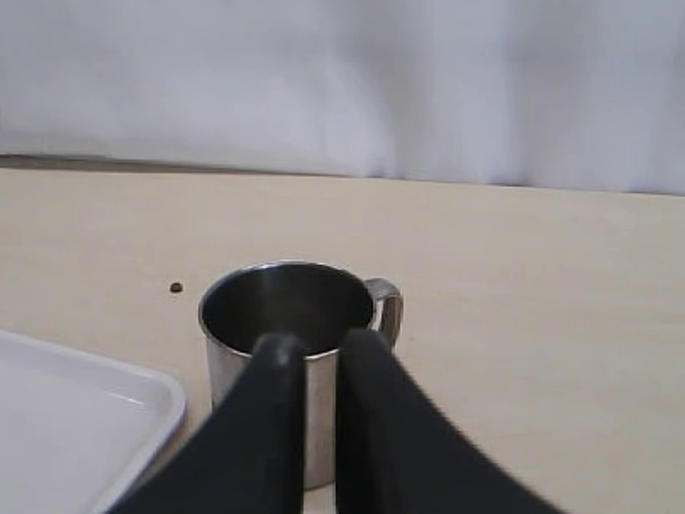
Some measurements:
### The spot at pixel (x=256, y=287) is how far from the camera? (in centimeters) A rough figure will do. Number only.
43

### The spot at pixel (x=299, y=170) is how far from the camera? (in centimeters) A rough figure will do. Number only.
75

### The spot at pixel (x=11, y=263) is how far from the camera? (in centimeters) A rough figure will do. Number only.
61

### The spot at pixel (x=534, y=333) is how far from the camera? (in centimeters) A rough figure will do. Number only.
54

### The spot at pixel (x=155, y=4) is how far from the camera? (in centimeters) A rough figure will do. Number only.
68

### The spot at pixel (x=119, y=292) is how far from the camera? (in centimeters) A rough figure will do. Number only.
57

